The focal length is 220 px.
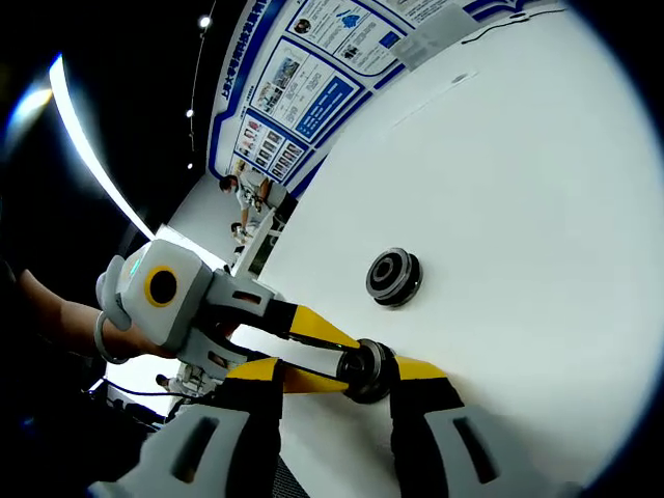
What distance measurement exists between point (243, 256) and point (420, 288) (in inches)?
85.57

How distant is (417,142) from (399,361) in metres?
0.291

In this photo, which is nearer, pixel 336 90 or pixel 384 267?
pixel 384 267

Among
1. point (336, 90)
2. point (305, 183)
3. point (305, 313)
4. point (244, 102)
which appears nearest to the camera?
point (305, 313)

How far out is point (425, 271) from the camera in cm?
15.1

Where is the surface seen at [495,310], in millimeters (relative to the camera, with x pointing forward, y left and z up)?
(92, -84, -29)

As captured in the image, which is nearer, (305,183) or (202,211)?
(305,183)

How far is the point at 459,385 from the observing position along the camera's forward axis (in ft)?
0.282

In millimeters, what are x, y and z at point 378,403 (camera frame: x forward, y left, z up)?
(118, -27, -95)

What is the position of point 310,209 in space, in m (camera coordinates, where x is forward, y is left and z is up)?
(0.572, 0.067, 0.126)

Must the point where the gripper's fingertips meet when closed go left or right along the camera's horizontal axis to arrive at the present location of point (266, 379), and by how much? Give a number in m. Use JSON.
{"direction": "left", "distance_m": 0.034}

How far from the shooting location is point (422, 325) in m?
0.128

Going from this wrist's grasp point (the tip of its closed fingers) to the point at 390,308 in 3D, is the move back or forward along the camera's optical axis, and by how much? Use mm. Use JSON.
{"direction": "forward", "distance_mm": 35}

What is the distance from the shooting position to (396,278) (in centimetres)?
14.6

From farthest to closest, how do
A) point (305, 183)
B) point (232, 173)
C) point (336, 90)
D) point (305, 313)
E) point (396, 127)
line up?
point (232, 173) > point (305, 183) > point (336, 90) > point (396, 127) > point (305, 313)

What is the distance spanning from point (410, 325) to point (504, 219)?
3.76 inches

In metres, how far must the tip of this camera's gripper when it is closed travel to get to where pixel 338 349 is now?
0.011

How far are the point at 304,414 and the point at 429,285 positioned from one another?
15.7 centimetres

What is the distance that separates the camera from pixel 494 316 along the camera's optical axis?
91 mm

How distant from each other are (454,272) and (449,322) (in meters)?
0.034

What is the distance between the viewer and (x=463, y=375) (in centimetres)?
8.8

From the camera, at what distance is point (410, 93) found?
45.2 centimetres

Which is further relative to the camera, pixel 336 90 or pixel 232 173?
pixel 232 173

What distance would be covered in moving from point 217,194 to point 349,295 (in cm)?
501.7

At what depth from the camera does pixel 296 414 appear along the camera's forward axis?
17.2 centimetres

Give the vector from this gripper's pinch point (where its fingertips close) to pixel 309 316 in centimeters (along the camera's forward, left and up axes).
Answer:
(1.4, 2.1, 2.3)

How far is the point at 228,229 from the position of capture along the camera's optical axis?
4.309 metres
